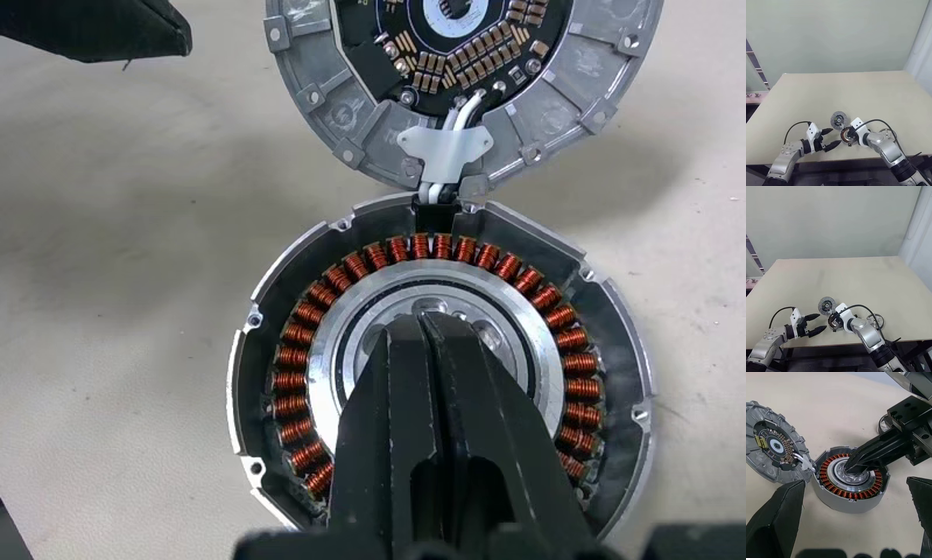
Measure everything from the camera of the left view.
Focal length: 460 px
Q1. I'm trying to figure out if point (x=524, y=323) or point (x=45, y=305) is closer to the camera. Which?
A1. point (x=524, y=323)

Q2. The spoked rotor at (x=379, y=312) and point (x=150, y=297): distance (millimeters)?
A2. 91

Q3. Out of point (x=150, y=297) and the spoked rotor at (x=379, y=312), which one is the farther away?
A3. point (x=150, y=297)

Q4. Guess how far point (x=463, y=261) is from the lens. Measure in millimeters.
A4. 131

Q5. what is distance between point (x=524, y=323) and point (x=45, y=305)
Measure in millimeters.
A5. 166

Q6. What's the depth of point (x=90, y=505) in this frame (millimeters)?
A6. 135

Q7. Is point (x=125, y=370) at less than 80 mm from the camera?
A7. No

Q8. What's the camera's distance to point (x=450, y=194) (millimeters)?
A8. 130

